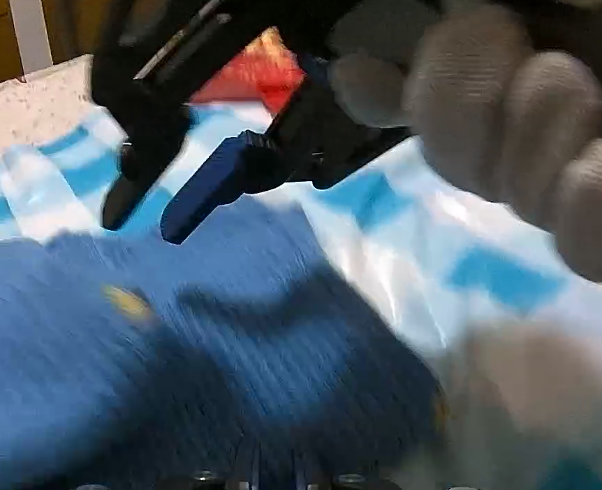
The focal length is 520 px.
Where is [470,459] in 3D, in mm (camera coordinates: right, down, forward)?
(59, 72, 161)

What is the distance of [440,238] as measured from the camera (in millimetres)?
293

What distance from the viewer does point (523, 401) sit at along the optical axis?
17.6cm

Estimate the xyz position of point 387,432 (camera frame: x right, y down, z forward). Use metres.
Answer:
(0.029, 0.061, 0.163)

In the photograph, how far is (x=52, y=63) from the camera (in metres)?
2.46

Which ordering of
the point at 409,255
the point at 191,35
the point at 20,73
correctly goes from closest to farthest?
the point at 191,35
the point at 409,255
the point at 20,73

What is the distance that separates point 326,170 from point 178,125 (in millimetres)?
60

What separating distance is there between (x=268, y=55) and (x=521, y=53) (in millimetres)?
561

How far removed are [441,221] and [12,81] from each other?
3.670 ft

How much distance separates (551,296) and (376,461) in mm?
134

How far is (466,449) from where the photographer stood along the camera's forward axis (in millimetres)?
166

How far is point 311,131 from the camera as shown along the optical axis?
0.579 ft

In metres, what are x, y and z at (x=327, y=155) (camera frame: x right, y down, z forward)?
(0.010, -0.032, 0.184)

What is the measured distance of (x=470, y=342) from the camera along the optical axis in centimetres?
21.5

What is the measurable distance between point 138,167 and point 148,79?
0.03 m

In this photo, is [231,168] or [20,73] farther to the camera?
[20,73]

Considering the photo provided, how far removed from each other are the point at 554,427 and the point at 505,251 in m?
0.14

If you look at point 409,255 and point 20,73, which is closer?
point 409,255

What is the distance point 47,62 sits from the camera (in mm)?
2418

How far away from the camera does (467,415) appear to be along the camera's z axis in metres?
0.18

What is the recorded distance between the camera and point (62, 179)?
42.6 centimetres

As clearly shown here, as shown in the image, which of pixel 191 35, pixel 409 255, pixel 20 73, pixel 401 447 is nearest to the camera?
pixel 191 35
